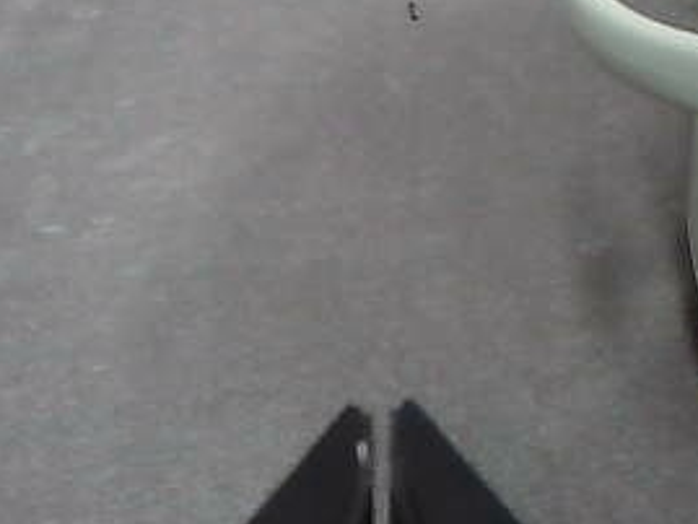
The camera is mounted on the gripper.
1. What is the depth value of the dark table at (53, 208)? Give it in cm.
39.1 cm, roughly.
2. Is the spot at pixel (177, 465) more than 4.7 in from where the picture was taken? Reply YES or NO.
YES
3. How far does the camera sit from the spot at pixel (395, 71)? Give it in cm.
Around 43.4 cm.
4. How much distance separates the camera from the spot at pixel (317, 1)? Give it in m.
Approximately 0.489 m.
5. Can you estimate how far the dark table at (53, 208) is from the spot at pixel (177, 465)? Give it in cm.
It comes to 13.0 cm.
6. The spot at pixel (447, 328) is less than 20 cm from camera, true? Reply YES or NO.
NO
